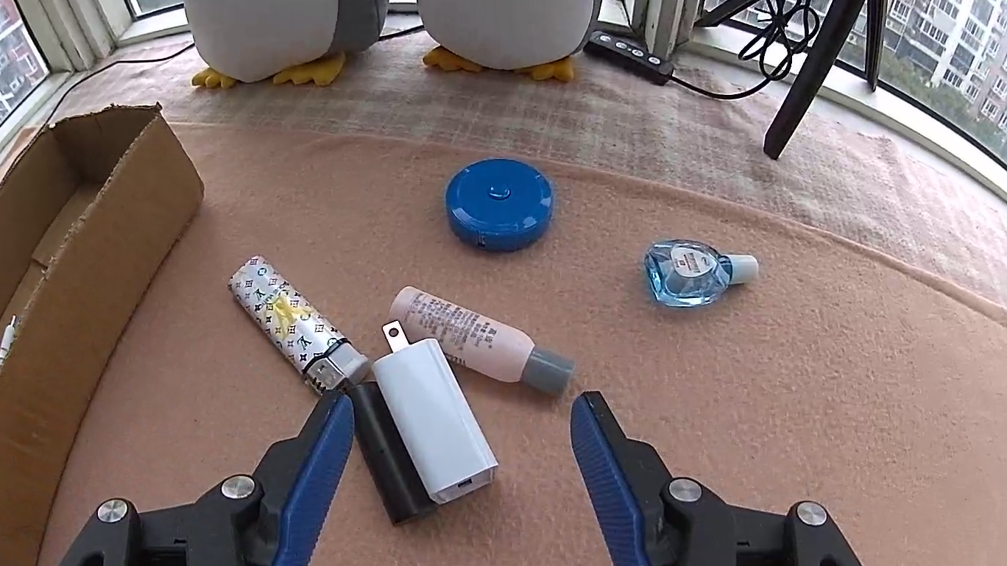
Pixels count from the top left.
If tape were laid horizontally from the left edge of the picture, which would it reach using less tape, the white lotion bottle seen at 472,340 or the small blue bottle seen at 688,273? Answer in JSON.
Answer:
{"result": "the white lotion bottle"}
Say the small blue bottle seen at 688,273 is blown leftward. Does it drift toward the middle or the edge of the image? Answer in JSON.
Answer:
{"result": "the middle"}
Hit the cardboard box seen at 116,210 sideways toward the nearest side edge of the frame. Which way is that, right or left? Answer in JSON.
Answer:
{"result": "left"}
If the goal is to get the cardboard box seen at 116,210 nearer the photo's vertical midline, should I tap its right or left side? Answer in JSON.
Answer:
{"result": "left"}
